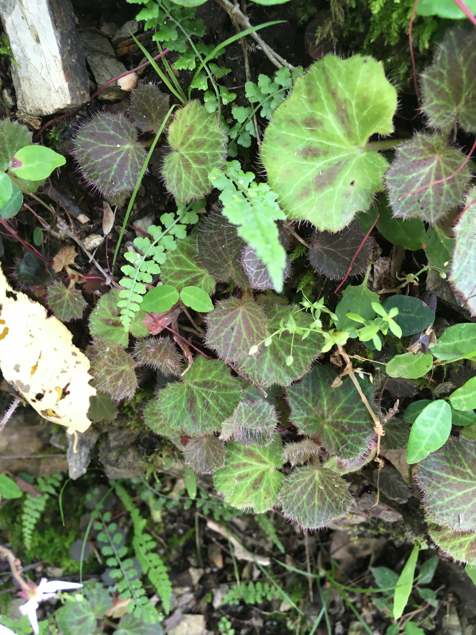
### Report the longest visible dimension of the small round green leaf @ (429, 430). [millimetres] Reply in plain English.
The length of the small round green leaf @ (429, 430) is about 25 mm.

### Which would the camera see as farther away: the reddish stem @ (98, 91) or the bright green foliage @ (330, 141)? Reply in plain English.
Of the reddish stem @ (98, 91) and the bright green foliage @ (330, 141), the one farther from the camera is the reddish stem.

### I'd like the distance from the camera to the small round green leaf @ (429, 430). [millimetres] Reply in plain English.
Relative to the camera, the small round green leaf @ (429, 430) sits at a depth of 175 mm.

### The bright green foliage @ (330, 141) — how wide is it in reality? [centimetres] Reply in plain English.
A gripper closing on the bright green foliage @ (330, 141) needs an opening of about 5.3 cm.

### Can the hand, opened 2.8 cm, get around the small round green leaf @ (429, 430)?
yep

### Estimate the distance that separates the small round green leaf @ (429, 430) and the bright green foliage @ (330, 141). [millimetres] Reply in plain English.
The small round green leaf @ (429, 430) and the bright green foliage @ (330, 141) are 102 mm apart.

